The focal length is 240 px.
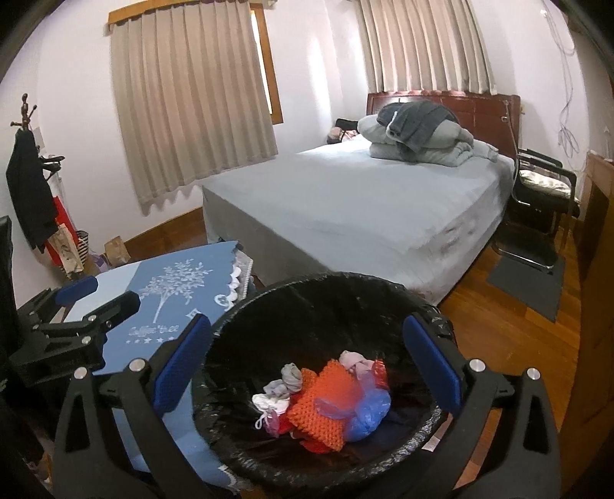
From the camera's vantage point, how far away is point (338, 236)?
0.63 meters

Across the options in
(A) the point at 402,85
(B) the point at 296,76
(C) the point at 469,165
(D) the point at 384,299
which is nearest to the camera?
(D) the point at 384,299

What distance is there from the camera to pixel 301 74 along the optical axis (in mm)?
2221

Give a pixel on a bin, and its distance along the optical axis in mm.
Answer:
(307, 292), 391 mm

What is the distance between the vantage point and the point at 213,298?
0.42m

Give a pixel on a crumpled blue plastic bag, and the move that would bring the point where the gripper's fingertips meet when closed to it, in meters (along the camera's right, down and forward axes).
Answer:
(366, 413), offset (0.072, 0.167, 0.111)

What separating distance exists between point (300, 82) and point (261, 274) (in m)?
2.43

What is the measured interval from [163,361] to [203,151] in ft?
7.58

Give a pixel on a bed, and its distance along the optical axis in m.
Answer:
[364,203], 0.778 m

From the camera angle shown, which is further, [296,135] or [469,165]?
[296,135]

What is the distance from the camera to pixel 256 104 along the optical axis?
2025mm

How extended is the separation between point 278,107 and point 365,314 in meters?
2.58

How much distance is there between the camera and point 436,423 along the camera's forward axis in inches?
6.35

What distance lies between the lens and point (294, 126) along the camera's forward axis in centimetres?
246.6

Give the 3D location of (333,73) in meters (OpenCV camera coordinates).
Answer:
(0.331, -2.350, 2.433)

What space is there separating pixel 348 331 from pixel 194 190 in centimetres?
220.2

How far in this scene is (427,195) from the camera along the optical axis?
2.545 feet

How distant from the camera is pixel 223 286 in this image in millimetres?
453

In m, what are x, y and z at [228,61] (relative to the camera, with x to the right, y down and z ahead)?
(-0.786, -1.874, 1.654)
